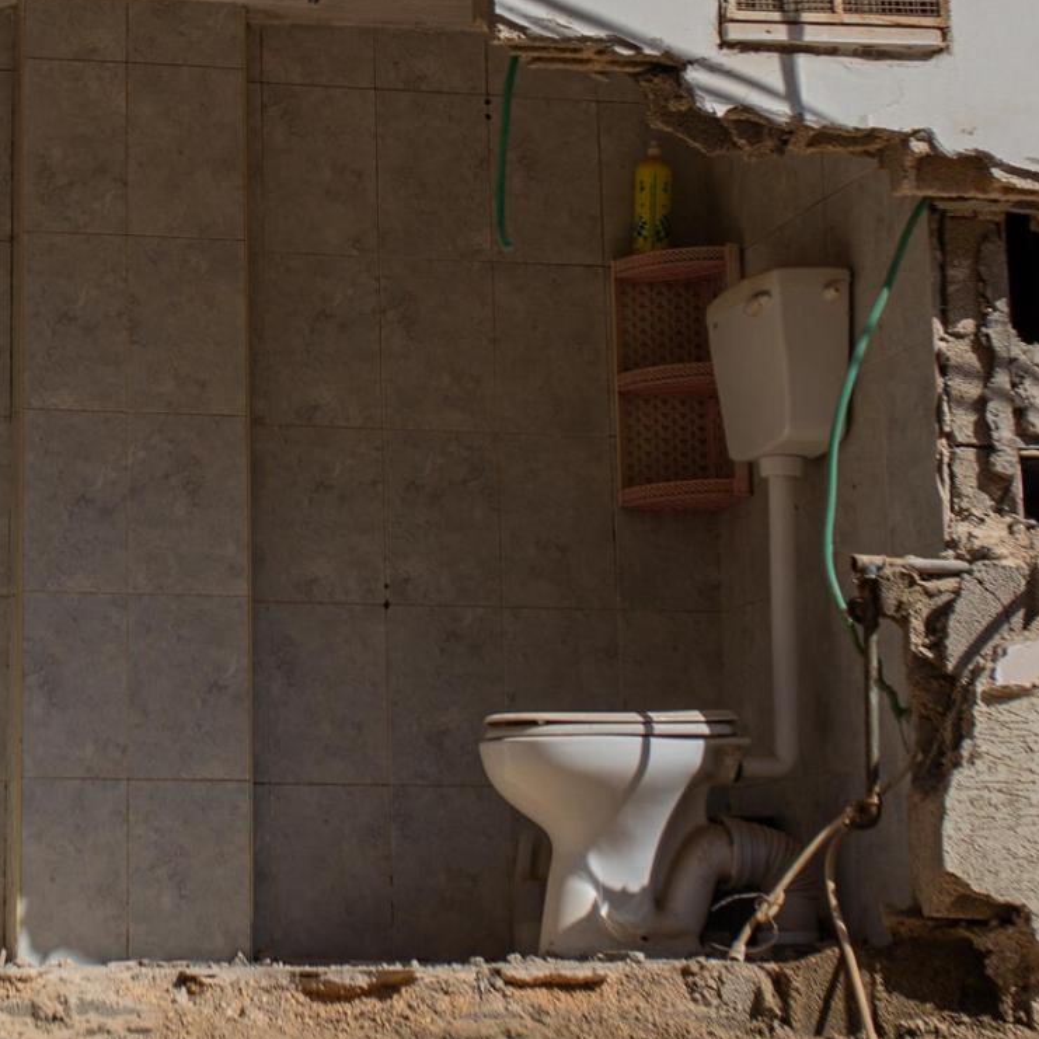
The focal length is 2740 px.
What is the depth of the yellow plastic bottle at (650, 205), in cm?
782.8
